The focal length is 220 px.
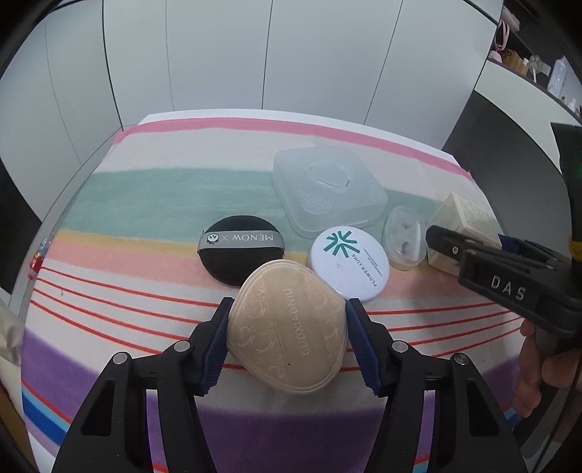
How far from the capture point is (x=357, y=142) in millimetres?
257

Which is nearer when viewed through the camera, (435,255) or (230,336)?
(230,336)

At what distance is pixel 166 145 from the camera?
0.704 ft

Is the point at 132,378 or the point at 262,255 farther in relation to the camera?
the point at 262,255

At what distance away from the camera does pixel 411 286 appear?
0.503 ft

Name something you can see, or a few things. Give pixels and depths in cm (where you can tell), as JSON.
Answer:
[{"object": "clear square case", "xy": [327, 189]}, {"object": "white round compact", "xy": [349, 262], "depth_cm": 13.9}, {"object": "small clear shell", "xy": [406, 240]}, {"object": "grey band", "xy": [242, 243]}, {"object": "striped cloth", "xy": [146, 204], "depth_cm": 16.5}, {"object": "beige powder puff", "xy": [287, 328], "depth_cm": 10.3}]

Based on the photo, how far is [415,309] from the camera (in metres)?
0.143

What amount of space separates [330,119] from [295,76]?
2.242ft

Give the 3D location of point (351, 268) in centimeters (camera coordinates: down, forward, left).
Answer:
(1.4, 13.7, -4.0)

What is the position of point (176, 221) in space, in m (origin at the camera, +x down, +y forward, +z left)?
(-0.020, 0.160, 0.089)

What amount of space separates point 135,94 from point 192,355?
4.428 feet

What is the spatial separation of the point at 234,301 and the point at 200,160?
0.160 m

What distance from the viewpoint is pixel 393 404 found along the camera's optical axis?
0.048m

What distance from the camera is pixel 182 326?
0.119 m

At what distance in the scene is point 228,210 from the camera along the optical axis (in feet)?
0.559

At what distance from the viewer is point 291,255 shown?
0.509 ft

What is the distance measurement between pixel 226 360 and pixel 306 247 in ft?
0.307
